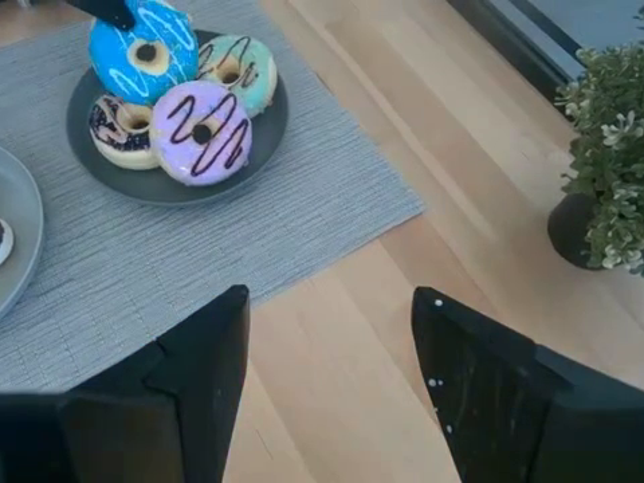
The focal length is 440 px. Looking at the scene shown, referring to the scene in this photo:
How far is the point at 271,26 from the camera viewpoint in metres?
0.459

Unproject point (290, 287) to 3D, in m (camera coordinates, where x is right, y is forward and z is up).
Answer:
(-0.026, 0.345, -0.037)

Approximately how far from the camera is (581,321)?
35.9cm

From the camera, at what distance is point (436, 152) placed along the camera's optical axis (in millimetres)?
413

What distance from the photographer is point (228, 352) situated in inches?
3.22

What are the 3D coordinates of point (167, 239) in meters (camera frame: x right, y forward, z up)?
(-0.128, 0.350, 0.002)

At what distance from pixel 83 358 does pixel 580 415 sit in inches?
12.99

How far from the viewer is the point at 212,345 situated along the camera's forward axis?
7.2cm

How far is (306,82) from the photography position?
0.432 meters

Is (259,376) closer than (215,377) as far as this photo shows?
No

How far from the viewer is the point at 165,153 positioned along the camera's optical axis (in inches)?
12.94

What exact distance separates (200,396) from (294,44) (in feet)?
1.474

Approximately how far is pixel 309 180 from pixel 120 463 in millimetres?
354

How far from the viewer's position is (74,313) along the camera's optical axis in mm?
318

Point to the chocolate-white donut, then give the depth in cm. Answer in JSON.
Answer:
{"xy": [117, 129], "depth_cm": 34.9}

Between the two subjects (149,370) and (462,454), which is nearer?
(149,370)

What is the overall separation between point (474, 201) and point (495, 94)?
133 mm

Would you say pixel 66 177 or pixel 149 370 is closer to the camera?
pixel 149 370
